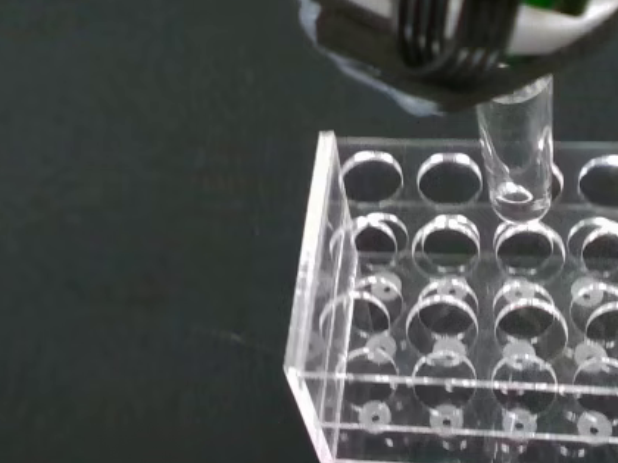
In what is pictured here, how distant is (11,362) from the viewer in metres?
0.337

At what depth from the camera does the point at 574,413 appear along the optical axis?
270 millimetres

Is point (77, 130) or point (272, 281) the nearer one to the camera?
point (272, 281)

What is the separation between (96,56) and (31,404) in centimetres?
16.5

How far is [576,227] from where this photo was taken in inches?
10.32

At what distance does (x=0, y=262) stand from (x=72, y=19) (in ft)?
0.427

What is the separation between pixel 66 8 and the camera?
1.420ft

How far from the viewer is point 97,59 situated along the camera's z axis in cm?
41.2

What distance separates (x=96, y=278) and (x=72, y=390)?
45 mm

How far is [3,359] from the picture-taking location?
13.30 inches

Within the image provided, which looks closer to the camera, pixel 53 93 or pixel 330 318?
pixel 330 318

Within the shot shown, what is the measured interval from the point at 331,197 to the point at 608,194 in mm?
84

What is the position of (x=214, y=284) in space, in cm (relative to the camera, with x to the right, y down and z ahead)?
(-3.5, 2.0, 34.1)

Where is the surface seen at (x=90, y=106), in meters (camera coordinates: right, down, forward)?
(-0.094, -0.054, 0.398)

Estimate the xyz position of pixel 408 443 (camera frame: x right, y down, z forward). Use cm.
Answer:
(3.3, 7.0, 29.8)

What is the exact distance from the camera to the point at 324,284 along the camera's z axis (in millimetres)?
259

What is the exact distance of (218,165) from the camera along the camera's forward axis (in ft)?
1.218

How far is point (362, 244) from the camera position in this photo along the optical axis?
11.39 inches

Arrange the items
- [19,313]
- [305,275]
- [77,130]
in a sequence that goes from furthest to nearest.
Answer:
[77,130] > [19,313] > [305,275]

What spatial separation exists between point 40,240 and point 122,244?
33 mm

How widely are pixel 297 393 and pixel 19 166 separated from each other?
7.50 inches

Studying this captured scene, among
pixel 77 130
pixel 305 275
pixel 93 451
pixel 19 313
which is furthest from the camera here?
pixel 77 130

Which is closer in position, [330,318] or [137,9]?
[330,318]
